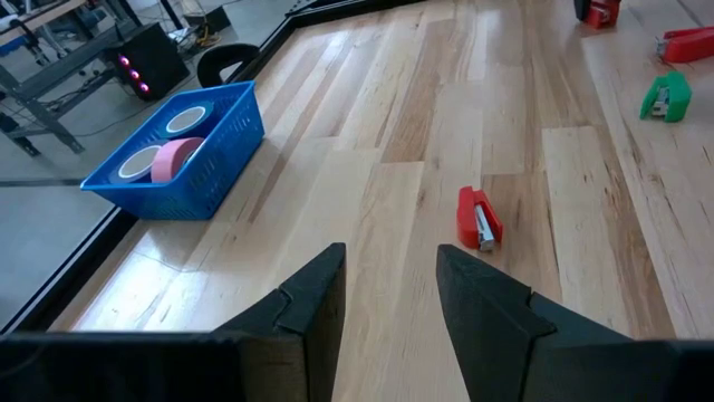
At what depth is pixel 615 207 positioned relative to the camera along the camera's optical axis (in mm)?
216

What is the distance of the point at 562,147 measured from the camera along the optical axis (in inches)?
10.32

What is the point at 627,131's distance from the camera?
0.838 ft

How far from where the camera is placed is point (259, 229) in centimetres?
29.4

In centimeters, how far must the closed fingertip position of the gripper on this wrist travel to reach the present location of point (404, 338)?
10.3

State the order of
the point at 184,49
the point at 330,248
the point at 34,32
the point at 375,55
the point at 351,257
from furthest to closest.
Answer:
1. the point at 184,49
2. the point at 34,32
3. the point at 375,55
4. the point at 351,257
5. the point at 330,248

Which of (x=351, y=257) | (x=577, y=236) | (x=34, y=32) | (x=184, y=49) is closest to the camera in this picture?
(x=577, y=236)

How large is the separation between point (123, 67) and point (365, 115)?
3.25 meters

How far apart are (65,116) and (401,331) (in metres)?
4.32

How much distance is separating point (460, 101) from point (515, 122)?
0.209 ft

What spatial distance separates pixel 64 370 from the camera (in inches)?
1.38

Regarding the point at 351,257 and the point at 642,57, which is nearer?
the point at 351,257

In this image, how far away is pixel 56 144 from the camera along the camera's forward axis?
2.98 metres

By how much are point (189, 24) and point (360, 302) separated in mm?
4169

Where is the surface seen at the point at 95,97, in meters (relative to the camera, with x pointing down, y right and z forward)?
(-1.058, -2.605, 3.532)

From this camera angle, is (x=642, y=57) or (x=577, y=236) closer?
(x=577, y=236)

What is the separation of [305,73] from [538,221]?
376mm

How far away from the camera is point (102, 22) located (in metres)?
3.27

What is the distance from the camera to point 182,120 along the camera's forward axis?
363mm

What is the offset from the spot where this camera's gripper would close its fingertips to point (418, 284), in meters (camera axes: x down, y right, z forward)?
(0.029, 0.026, 0.108)

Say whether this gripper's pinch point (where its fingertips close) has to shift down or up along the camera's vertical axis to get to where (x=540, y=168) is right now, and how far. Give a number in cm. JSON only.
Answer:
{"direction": "up", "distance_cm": 4.5}

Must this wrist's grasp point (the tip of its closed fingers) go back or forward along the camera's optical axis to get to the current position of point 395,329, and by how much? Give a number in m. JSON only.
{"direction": "forward", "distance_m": 0.092}

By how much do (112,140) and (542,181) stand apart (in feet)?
10.65

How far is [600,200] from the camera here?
22.2 cm

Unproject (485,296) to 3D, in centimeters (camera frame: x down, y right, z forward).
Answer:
(1.9, 2.6, 7.3)

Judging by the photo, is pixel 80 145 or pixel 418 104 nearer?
pixel 418 104

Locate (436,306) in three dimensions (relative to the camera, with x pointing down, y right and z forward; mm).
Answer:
(58, 44, 204)
